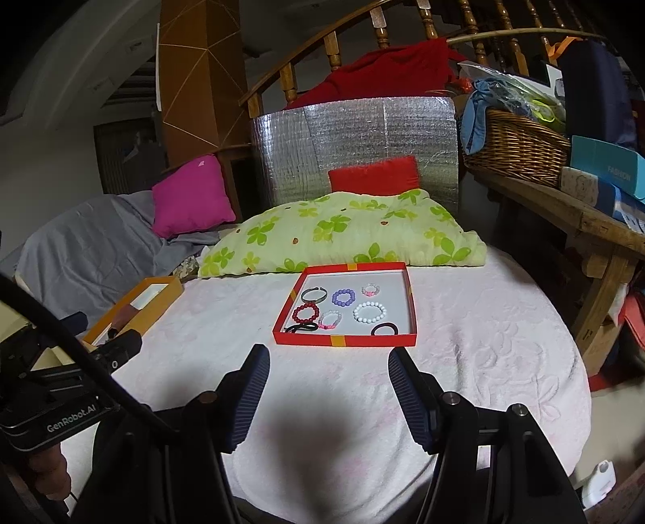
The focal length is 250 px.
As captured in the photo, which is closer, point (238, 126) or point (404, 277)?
point (404, 277)

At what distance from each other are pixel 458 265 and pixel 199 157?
1.154 m

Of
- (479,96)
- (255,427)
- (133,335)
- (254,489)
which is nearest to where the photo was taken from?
(133,335)

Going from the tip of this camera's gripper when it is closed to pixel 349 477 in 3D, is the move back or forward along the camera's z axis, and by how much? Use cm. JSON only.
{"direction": "forward", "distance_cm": 11.6}

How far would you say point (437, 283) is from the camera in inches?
22.59

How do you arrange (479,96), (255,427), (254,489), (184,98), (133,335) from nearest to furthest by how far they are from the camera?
(133,335) < (254,489) < (255,427) < (479,96) < (184,98)

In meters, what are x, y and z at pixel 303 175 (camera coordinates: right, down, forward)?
(-0.118, -0.559, 1.182)

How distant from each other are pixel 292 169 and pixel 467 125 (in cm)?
87.3

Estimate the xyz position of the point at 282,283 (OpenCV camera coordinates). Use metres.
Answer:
(-0.123, -0.002, 0.681)

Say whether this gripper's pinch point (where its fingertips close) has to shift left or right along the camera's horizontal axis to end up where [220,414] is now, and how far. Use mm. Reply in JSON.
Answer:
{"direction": "left", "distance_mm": 37}

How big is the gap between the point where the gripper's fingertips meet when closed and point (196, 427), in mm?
81

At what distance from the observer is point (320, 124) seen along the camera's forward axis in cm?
100.9

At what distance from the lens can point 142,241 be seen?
2.633 ft

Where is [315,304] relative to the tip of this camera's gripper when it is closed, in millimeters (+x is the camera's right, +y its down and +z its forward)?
(-26, 11, 431)

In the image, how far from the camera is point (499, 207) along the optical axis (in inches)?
38.53

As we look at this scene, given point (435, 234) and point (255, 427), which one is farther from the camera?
point (435, 234)

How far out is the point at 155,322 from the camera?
603 millimetres

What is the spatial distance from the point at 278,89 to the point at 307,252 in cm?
108.0

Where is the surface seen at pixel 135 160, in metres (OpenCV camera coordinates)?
(-3.353, -2.167, 2.951)

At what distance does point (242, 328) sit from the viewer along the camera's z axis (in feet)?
1.735

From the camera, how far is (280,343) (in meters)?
0.468

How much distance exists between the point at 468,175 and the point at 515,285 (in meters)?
0.712

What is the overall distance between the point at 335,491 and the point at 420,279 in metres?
0.507

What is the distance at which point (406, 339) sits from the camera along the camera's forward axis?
0.407m

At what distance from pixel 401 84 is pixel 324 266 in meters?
0.910

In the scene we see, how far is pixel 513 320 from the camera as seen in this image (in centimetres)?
41.4

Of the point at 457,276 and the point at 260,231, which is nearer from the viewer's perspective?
the point at 457,276
